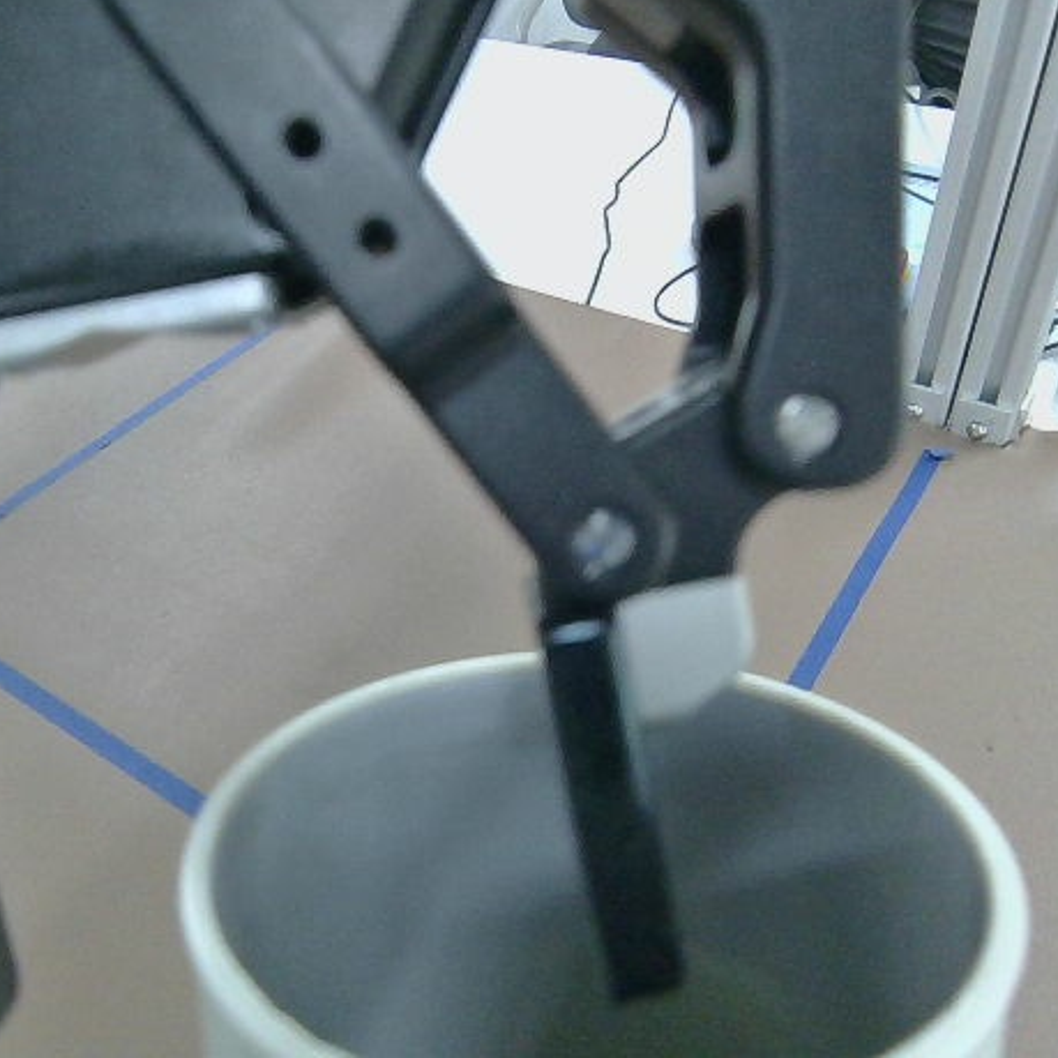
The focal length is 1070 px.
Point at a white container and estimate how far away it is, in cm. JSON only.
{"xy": [383, 897], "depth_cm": 15.0}
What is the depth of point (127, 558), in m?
0.529
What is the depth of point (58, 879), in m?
0.395
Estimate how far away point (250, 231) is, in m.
0.079
